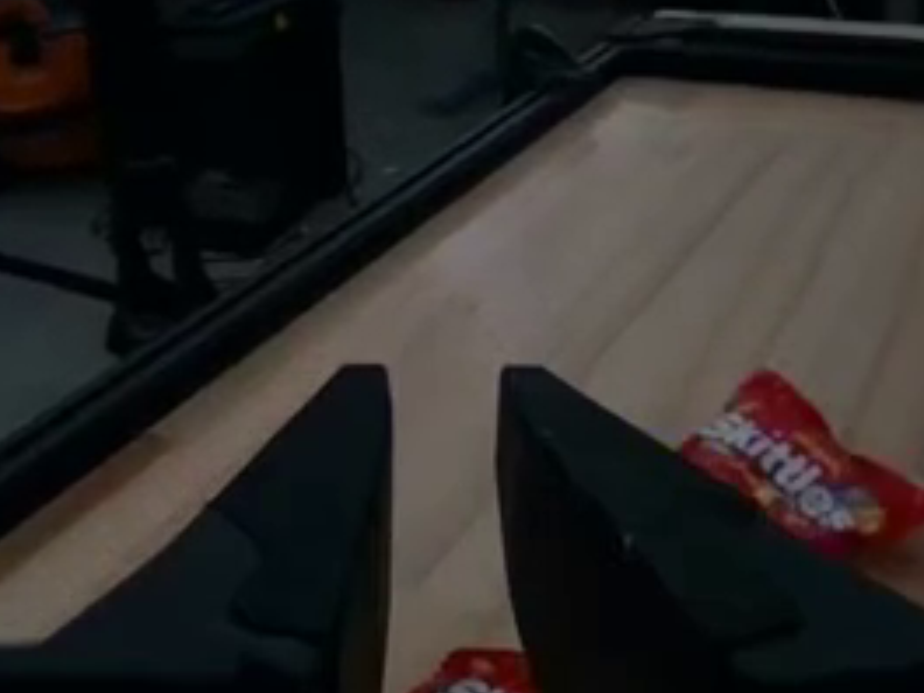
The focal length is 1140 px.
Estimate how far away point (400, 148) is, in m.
3.039
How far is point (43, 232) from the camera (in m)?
2.834
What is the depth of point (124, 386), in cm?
42.5
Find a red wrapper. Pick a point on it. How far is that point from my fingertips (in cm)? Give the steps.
Where the fingertips would meet: pixel (459, 426), depth: about 11.0 cm
Red wrapper: pixel (824, 491), depth: about 33.9 cm
Forward = object depth - fingertip depth = 33.9 - 11.0 = 22.9 cm
Right of the fingertips: about 13.1 cm
Down from the fingertips: about 6.0 cm
Total distance = sqrt(forward^2 + right^2 + down^2) = sqrt(22.9^2 + 13.1^2 + 6.0^2) = 27.1 cm
